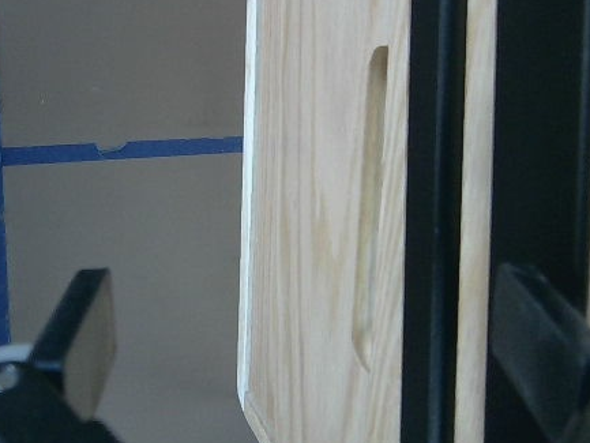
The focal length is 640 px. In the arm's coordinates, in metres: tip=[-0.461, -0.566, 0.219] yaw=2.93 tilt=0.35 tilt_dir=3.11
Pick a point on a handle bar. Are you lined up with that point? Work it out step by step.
Handle bar: at (429, 216)
Where the gripper would land: (156, 152)
Gap right in the image: about 0.020 m
Gap up in the image: about 0.023 m, after correcting for the viewing angle (in raw pixels, the point is below the landing spot)
Image right, in the arm's axes = (cos(yaw), sin(yaw)) = (cos(2.93), sin(2.93)) = (-0.978, 0.210)
Image up, in the arm's axes = (-sin(yaw), cos(yaw)) = (-0.210, -0.978)
Move = gap right * image right + gap up * image up = 0.020 * (-0.978, 0.210) + 0.023 * (-0.210, -0.978) = (-0.024, -0.018) m
Target = tip + move = (-0.461, -0.566) + (-0.024, -0.018) = (-0.485, -0.584) m
Distance to move = sqrt((-0.024)^2 + (-0.018)^2) = 0.030 m
Lined up (within 0.02 m)? 0.030 >= 0.02, so no
